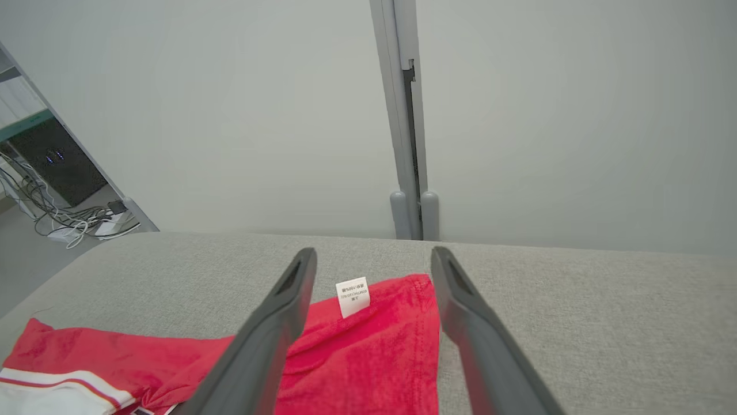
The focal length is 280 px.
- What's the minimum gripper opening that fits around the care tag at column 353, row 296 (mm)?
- 26 millimeters
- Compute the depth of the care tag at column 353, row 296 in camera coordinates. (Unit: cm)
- 23.6 centimeters
